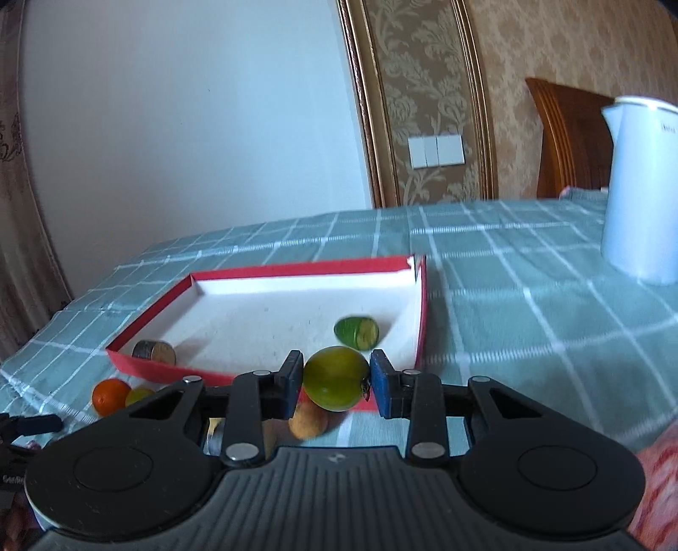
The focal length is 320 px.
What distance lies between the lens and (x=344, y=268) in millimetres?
372

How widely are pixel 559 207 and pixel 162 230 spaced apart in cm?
115.5

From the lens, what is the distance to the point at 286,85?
81.3cm

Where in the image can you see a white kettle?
[640, 190]

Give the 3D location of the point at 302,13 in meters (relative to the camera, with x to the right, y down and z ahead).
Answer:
(-0.102, -0.826, 0.708)

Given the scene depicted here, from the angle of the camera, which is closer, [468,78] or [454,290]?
[454,290]

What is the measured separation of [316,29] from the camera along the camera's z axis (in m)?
0.74

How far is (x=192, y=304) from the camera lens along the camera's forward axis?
0.41 metres

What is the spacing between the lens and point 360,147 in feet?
2.80

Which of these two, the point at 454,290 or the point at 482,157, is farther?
the point at 482,157

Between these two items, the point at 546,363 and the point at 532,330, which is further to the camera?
the point at 532,330

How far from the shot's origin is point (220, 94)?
31.49 inches

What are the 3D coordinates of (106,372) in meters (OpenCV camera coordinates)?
(-0.273, 0.108, 0.294)

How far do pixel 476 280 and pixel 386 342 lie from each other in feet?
0.49

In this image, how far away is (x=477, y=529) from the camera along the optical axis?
34 mm

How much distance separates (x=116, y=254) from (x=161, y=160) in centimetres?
39.5

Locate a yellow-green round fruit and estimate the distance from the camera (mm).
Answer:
[334,377], 127 mm

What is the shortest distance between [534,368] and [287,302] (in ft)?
0.89

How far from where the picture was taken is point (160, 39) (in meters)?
0.68
